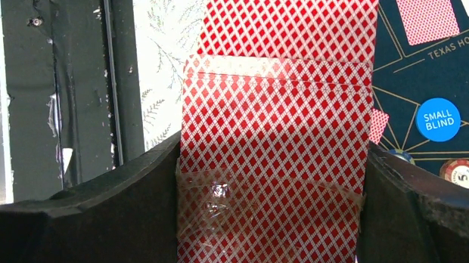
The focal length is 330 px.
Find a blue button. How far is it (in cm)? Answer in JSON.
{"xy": [438, 120], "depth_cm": 37.3}
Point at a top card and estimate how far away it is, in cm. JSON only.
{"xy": [294, 15], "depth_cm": 11.5}
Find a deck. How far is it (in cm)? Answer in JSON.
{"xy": [271, 159], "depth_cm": 10.8}
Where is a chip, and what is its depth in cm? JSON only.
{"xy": [460, 174], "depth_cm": 35.9}
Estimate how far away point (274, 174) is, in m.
0.108
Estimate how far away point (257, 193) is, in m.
0.109
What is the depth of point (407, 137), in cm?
37.6
